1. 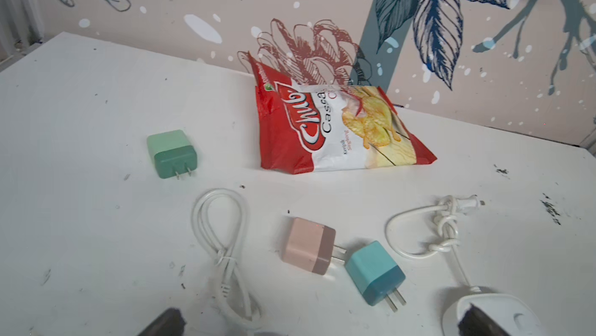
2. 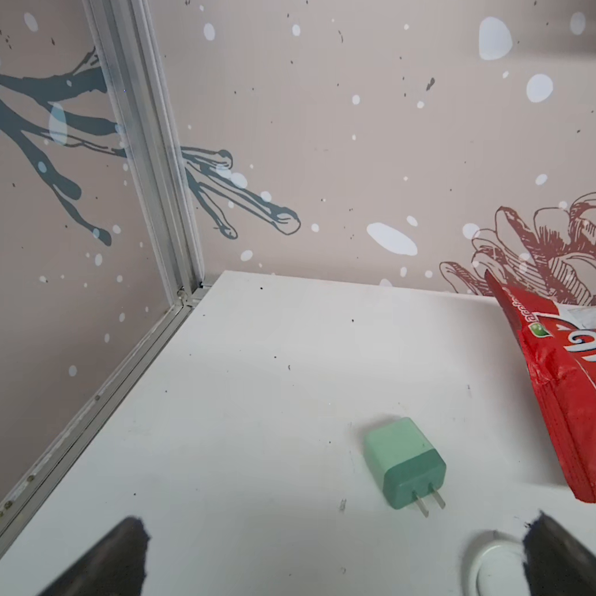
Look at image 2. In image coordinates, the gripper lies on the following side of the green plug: left.
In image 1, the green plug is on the left.
